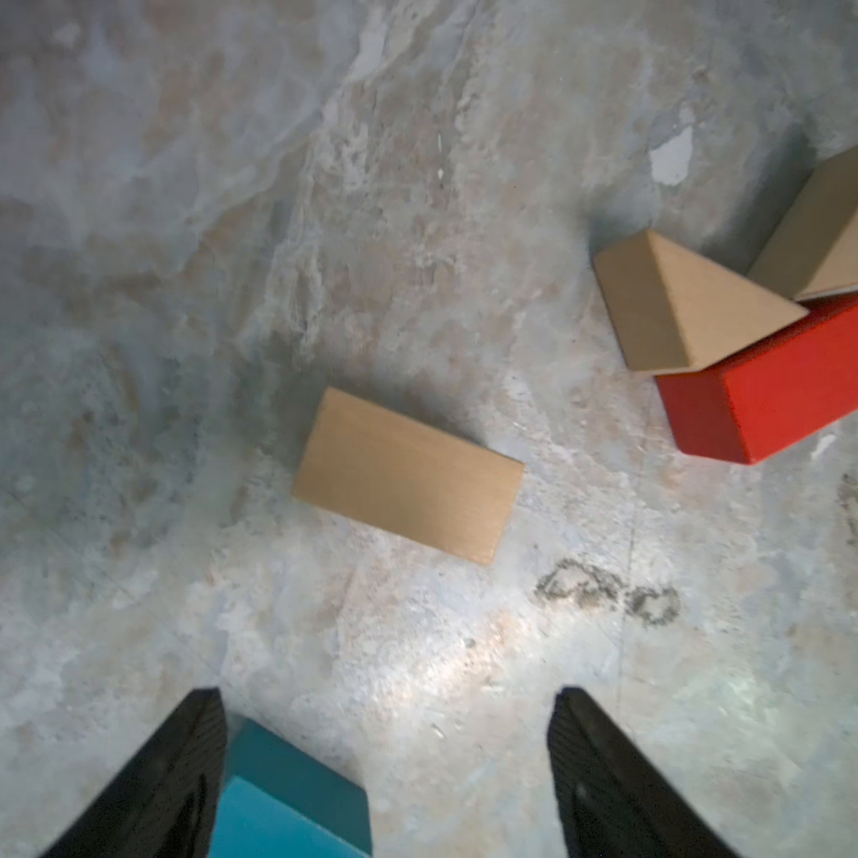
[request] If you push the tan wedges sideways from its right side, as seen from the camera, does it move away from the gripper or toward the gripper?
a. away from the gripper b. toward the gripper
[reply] b
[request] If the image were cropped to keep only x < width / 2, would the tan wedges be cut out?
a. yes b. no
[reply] a
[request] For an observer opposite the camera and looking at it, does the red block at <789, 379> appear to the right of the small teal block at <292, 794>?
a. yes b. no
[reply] b
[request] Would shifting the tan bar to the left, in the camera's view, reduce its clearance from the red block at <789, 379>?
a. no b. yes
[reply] a
